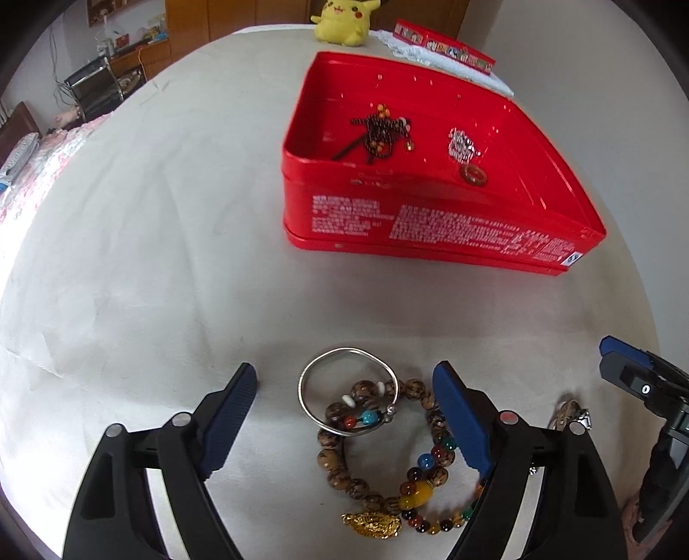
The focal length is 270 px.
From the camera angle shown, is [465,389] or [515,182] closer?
[465,389]

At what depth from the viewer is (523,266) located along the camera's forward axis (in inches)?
6.82

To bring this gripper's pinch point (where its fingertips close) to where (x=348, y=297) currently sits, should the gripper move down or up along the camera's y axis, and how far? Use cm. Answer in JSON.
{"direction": "up", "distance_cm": 3.2}

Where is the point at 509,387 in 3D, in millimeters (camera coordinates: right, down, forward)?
(106, 61, 139)

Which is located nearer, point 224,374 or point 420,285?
point 224,374

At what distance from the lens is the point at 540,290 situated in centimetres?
17.7

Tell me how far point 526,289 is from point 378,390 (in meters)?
0.146

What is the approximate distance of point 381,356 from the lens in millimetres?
138

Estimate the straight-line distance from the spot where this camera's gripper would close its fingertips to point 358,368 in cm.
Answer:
0.9

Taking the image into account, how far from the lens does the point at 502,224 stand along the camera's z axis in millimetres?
132

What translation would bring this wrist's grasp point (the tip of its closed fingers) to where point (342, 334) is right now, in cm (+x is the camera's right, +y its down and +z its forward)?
(-0.1, -1.3, 1.0)

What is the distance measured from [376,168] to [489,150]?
262mm

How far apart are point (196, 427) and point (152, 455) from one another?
20 millimetres

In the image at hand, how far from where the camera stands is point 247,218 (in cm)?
16.5

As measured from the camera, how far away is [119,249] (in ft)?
0.464

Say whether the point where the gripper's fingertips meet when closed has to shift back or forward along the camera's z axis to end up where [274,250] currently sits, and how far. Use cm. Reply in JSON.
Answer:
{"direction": "forward", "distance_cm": 2.7}

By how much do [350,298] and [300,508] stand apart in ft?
0.391

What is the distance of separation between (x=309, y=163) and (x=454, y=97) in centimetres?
27.7

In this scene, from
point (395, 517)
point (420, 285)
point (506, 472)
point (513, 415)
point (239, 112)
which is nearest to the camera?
point (506, 472)

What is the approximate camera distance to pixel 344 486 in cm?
10.0

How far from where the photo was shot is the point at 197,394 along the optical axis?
115 millimetres

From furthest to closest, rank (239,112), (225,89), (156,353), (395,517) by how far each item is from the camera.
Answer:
(225,89), (239,112), (156,353), (395,517)

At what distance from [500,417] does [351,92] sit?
33.3cm

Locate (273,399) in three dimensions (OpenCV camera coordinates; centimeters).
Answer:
(-3.6, 5.3, 12.1)

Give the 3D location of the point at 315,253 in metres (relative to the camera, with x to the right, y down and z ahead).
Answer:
(-0.018, -0.024, 0.160)

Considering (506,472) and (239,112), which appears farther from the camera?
(239,112)

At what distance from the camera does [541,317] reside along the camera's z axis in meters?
0.166
